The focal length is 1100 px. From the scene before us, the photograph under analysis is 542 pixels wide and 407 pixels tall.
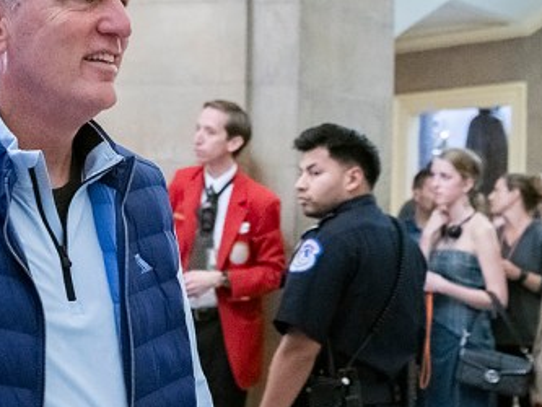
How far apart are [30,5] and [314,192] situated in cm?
174

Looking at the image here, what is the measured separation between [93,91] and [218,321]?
126 inches

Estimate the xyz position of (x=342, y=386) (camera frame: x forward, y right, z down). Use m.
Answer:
(3.13, 0.20, 0.51)

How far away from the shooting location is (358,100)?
546 cm

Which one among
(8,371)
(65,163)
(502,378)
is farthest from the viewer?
(502,378)

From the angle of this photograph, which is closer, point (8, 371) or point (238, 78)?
point (8, 371)

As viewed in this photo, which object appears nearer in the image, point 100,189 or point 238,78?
point 100,189

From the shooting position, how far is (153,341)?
170 centimetres

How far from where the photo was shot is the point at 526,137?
1288 centimetres

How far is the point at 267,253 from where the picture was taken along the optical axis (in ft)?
15.7

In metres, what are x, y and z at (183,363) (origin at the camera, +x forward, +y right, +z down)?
(1.78, -0.14, 0.26)

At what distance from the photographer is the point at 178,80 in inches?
199

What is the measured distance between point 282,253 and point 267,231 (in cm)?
12

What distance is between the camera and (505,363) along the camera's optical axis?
15.2 feet

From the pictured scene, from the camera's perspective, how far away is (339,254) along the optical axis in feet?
10.4

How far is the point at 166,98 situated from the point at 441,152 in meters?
1.26

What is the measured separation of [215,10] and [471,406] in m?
2.06

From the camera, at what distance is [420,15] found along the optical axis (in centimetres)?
1123

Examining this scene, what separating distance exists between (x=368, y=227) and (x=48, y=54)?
169cm

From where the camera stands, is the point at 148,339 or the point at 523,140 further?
the point at 523,140

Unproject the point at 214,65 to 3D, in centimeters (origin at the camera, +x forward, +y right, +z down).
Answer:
(505, -26, -62)

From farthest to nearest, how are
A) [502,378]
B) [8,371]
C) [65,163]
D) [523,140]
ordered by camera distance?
[523,140]
[502,378]
[65,163]
[8,371]

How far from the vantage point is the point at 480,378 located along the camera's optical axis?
15.2 ft
